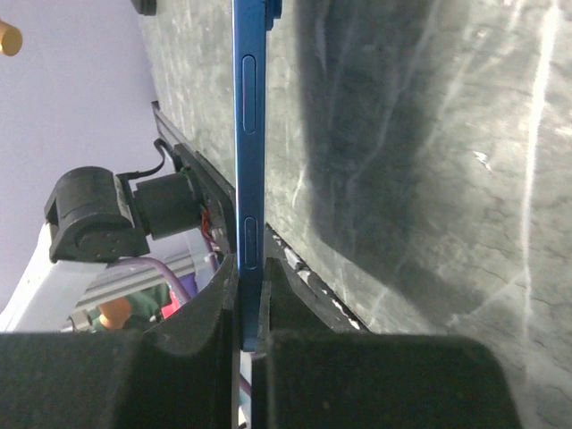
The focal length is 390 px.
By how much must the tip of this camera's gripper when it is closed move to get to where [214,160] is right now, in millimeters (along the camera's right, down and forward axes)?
(-53, -67, 198)

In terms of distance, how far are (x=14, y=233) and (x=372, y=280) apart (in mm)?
660

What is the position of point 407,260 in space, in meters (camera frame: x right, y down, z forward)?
(0.040, 0.015, 0.129)

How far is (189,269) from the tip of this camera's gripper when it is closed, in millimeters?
630

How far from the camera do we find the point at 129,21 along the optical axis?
0.565 m

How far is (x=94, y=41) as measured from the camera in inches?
21.98

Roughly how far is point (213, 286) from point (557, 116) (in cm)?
8.6

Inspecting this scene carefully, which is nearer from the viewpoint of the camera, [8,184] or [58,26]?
[58,26]

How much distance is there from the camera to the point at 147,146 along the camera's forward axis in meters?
0.655

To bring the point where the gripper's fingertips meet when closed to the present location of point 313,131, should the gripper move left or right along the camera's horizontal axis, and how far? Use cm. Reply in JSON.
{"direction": "right", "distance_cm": 2.3}

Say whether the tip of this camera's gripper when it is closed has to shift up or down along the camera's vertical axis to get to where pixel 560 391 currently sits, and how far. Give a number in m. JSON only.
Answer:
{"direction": "down", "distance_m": 0.022}

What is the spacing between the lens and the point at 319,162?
165 mm

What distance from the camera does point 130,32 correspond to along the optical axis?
1.878 feet

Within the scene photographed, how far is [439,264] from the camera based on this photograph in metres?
0.115

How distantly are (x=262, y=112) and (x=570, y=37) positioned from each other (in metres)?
0.062

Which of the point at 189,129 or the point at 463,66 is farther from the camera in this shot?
the point at 189,129

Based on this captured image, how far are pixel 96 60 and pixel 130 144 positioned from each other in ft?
0.451

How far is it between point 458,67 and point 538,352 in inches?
2.72

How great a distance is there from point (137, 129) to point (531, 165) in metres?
0.645

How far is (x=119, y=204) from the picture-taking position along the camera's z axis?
35.0 centimetres

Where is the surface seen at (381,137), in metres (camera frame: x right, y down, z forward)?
(0.030, -0.024, 0.123)

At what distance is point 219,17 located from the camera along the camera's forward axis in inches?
8.93

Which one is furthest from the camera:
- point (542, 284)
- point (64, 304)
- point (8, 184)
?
point (8, 184)

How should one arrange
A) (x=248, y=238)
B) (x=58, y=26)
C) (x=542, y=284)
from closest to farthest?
(x=542, y=284) → (x=248, y=238) → (x=58, y=26)

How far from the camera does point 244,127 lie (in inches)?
3.86

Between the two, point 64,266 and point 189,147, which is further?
point 189,147

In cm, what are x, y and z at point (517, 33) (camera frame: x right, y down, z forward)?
(4.4, -3.5, 7.5)
